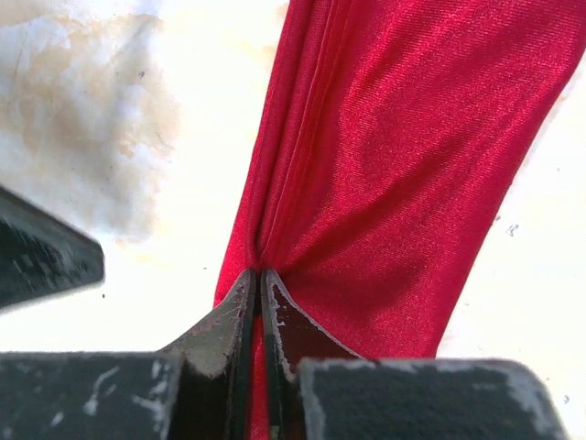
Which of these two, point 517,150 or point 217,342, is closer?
point 217,342

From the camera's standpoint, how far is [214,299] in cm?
16.1

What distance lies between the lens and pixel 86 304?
17.2 centimetres

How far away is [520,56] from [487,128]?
23 mm

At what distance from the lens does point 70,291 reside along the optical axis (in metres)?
0.128

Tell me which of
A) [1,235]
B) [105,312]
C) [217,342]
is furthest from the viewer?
[105,312]

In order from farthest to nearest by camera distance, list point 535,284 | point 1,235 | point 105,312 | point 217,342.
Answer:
1. point 105,312
2. point 535,284
3. point 1,235
4. point 217,342

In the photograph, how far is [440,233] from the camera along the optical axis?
0.140 m

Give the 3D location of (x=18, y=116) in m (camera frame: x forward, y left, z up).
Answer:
(0.157, 0.114, 0.043)

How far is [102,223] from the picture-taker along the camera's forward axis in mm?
161

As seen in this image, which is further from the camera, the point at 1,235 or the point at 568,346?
the point at 568,346

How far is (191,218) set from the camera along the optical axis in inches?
6.08

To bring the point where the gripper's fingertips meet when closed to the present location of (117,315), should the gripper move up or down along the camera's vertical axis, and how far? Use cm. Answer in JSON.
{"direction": "down", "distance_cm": 2.1}

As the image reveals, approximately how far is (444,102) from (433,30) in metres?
0.022

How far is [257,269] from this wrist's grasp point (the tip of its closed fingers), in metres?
0.004

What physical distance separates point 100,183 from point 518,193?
0.155m

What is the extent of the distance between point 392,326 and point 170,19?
0.454ft

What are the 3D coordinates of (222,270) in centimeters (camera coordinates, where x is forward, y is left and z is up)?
(15.7, 2.9, -2.0)

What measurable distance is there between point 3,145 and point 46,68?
40 millimetres

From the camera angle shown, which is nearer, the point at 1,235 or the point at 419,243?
the point at 1,235

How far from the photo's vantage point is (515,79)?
126mm

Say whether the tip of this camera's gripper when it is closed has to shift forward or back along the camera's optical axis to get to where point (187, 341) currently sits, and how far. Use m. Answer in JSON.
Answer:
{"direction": "back", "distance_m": 0.068}

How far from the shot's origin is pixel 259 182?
0.472ft

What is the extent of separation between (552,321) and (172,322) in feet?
0.473

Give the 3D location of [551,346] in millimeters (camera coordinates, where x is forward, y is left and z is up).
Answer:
(143, -91, -45)

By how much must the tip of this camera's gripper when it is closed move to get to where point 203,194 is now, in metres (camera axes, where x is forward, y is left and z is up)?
(0.003, 0.022, 0.031)

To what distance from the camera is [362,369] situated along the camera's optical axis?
1.31 inches
